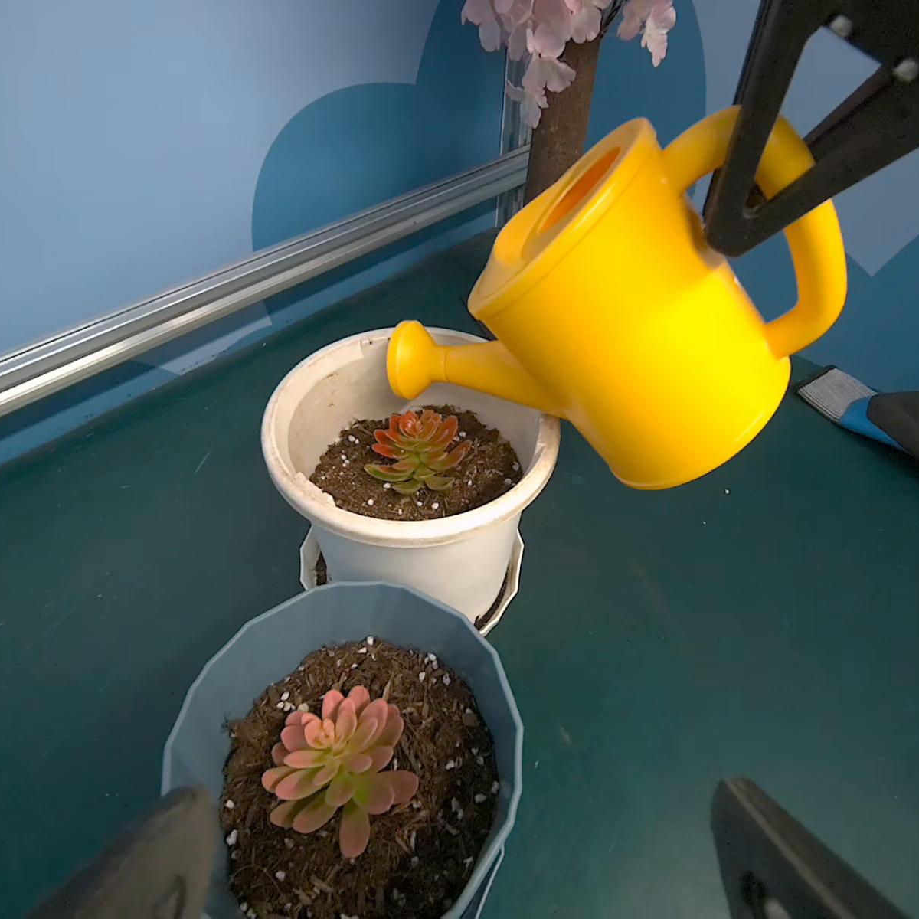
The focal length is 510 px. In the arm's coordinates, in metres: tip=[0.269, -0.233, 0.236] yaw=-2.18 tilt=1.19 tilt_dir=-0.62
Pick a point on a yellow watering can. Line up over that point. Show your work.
Yellow watering can: pixel (635, 346)
Going straight down, the gripper lands at: (453, 911)
Error right in the picture ≈ 0.067 m
Error up in the picture ≈ 0.148 m
Picture right, in the arm's axes = (cos(yaw), sin(yaw)) = (cos(-2.18), sin(-2.18)) = (-0.572, -0.820)
Picture up, in the arm's axes = (-sin(yaw), cos(yaw)) = (0.820, -0.572)
Move = error right × picture right + error up × picture up = 0.067 × (-0.572, -0.820) + 0.148 × (0.820, -0.572) = (0.083, -0.140) m
New position = tip + move = (0.269, -0.233) + (0.083, -0.140) = (0.352, -0.373) m
Distance to move = √(0.083² + (-0.140)²) = 0.163 m
Lined up before moving (within 0.02 m)? 0.163 ≥ 0.02, so no
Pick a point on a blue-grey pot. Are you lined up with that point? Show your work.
Blue-grey pot: pixel (333, 614)
Going straight down, the gripper lands at: (453, 911)
Error right in the picture ≈ -0.061 m
Error up in the picture ≈ 0.099 m
Picture right, in the arm's axes = (cos(yaw), sin(yaw)) = (cos(-2.18), sin(-2.18)) = (-0.572, -0.820)
Picture up, in the arm's axes = (-sin(yaw), cos(yaw)) = (0.820, -0.572)
Move = error right × picture right + error up × picture up = -0.061 × (-0.572, -0.820) + 0.099 × (0.820, -0.572) = (0.116, -0.007) m
New position = tip + move = (0.269, -0.233) + (0.116, -0.007) = (0.385, -0.240) m
Distance to move = √(0.116² + (-0.007)²) = 0.116 m
Lined up (within 0.02 m)? 0.116 ≥ 0.02, so no
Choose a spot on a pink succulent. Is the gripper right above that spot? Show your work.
Pink succulent: pixel (333, 751)
Going straight down, the gripper lands at: (453, 911)
Error right in the picture ≈ -0.053 m
Error up in the picture ≈ 0.042 m
Picture right, in the arm's axes = (cos(yaw), sin(yaw)) = (cos(-2.18), sin(-2.18)) = (-0.572, -0.820)
Picture up, in the arm's axes = (-sin(yaw), cos(yaw)) = (0.820, -0.572)
Move = error right × picture right + error up × picture up = -0.053 × (-0.572, -0.820) + 0.042 × (0.820, -0.572) = (0.065, 0.019) m
New position = tip + move = (0.269, -0.233) + (0.065, 0.019) = (0.334, -0.214) m
Distance to move = √(0.065² + 0.019²) = 0.068 m
Lined up (within 0.02 m)? 0.068 ≥ 0.02, so no
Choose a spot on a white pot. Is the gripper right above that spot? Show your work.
White pot: pixel (446, 557)
Going straight down, the gripper lands at: (453, 911)
Error right in the picture ≈ -0.008 m
Error up in the picture ≈ 0.126 m
Picture right, in the arm's axes = (cos(yaw), sin(yaw)) = (cos(-2.18), sin(-2.18)) = (-0.572, -0.820)
Picture up, in the arm's axes = (-sin(yaw), cos(yaw)) = (0.820, -0.572)
Move = error right × picture right + error up × picture up = -0.008 × (-0.572, -0.820) + 0.126 × (0.820, -0.572) = (0.108, -0.066) m
New position = tip + move = (0.269, -0.233) + (0.108, -0.066) = (0.377, -0.299) m
Distance to move = √(0.108² + (-0.066)²) = 0.127 m
Lined up (within 0.02 m)? 0.127 ≥ 0.02, so no
